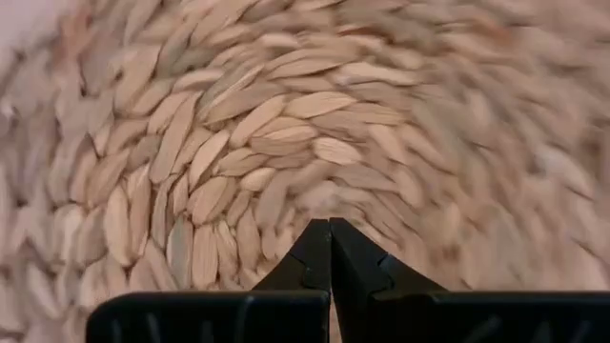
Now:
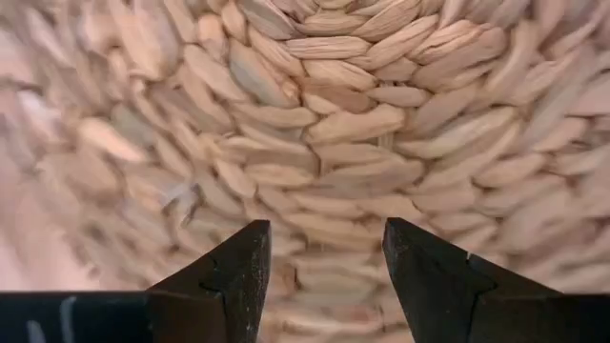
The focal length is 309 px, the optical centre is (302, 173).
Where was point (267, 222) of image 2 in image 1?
on the gripper
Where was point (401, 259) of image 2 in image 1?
on the gripper
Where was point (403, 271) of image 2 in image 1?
on the gripper
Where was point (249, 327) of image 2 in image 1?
on the gripper
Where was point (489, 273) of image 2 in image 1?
on the gripper
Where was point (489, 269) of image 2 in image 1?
on the gripper
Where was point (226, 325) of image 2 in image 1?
on the gripper
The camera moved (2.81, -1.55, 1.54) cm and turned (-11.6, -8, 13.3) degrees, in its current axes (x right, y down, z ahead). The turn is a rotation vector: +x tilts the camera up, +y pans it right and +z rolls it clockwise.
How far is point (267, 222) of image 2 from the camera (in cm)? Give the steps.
Same point in image 1: it moves with the camera, so can't triangulate
Depth by eye ≈ 10.1 cm
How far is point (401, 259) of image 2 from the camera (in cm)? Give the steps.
Same point in image 1: it moves with the camera, so can't triangulate
Depth by eye ≈ 9.4 cm
